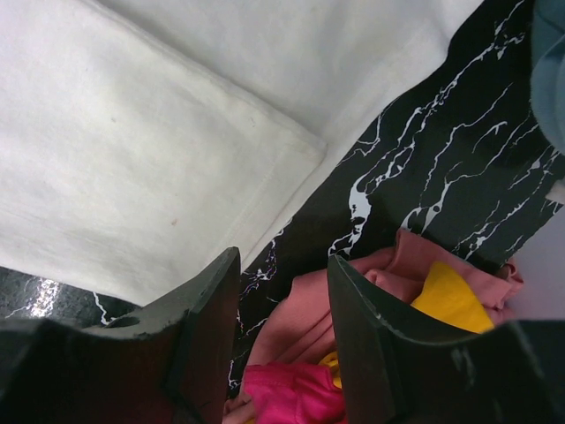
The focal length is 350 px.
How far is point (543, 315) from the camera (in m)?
0.321
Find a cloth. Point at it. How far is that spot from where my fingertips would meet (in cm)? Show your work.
Where the fingertips would meet: pixel (281, 261), depth ≈ 14.9 cm
Cloth: pixel (446, 299), depth ≈ 21.0 cm
Forward = object depth - fingertip depth = 21.0 - 14.9 = 6.1 cm
Right of the fingertips ≈ 10.0 cm
Down from the fingertips ≈ 3.2 cm
Total distance = √(forward² + right² + down²) = √(6.1² + 10.0² + 3.2²) = 12.1 cm
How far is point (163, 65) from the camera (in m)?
0.154
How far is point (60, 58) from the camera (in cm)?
14.3
